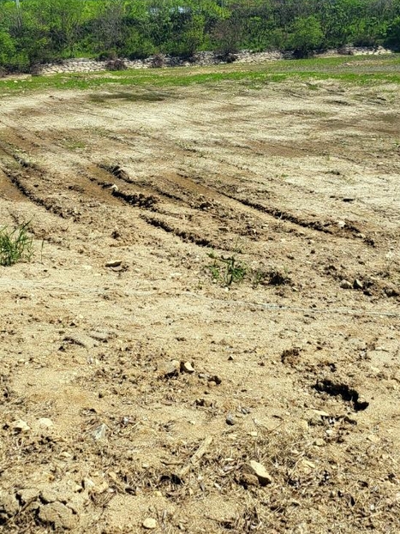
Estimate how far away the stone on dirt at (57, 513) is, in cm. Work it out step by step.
Opposite edges: (38, 507), (77, 523)
Real size ≈ 21.6 cm
Size in the image = sqrt((77 - 38)^2 + (523 - 507)^2) = 42 px
Focal length ≈ 660 px
Depth = focal length * real size / size in the image = 660 * 21.6 / 42 = 339.4 cm
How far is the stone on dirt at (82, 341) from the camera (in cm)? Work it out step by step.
Opposite edges: (63, 335), (96, 344)
Real size ≈ 27.6 cm
Size in the image = sqrt((96 - 63)^2 + (344 - 335)^2) = 34 px
Depth = focal length * real size / size in the image = 660 * 27.6 / 34 = 535.8 cm
